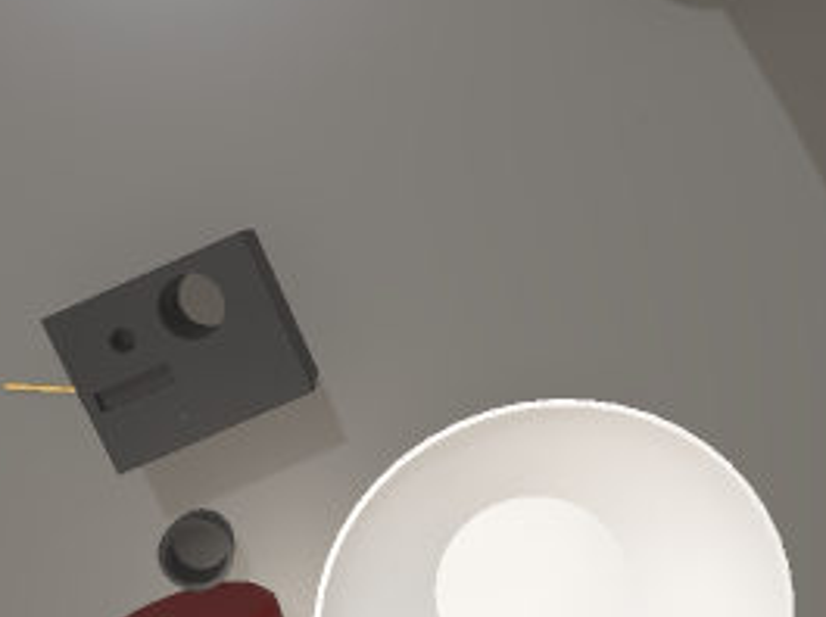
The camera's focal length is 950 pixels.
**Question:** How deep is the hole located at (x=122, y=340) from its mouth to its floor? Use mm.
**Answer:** 19 mm.

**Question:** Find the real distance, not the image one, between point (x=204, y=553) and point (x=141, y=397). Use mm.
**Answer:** 90 mm.

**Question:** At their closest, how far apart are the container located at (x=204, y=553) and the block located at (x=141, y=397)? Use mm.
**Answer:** 32 mm.

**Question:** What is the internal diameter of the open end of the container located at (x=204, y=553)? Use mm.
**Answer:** 27 mm.

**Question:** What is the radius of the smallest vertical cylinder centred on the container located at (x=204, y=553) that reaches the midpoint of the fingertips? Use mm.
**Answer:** 103 mm.

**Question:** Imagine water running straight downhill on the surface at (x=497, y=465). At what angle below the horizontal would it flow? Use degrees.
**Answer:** 41°.

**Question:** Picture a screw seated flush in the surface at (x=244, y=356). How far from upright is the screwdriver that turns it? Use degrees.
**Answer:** 0°.

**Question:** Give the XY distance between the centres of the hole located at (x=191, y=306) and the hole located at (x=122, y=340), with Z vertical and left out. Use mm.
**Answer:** 29 mm.

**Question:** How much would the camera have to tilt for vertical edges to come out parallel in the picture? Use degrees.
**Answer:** 83°.

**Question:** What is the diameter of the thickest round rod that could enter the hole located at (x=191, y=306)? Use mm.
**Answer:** 25 mm.

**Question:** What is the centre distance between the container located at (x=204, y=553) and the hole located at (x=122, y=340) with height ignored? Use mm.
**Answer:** 98 mm.

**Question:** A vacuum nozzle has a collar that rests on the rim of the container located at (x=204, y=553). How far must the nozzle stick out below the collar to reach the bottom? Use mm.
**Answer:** 16 mm.

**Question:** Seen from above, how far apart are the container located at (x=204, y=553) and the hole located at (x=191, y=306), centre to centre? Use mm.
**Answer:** 109 mm.

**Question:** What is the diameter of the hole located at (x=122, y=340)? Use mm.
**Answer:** 10 mm.

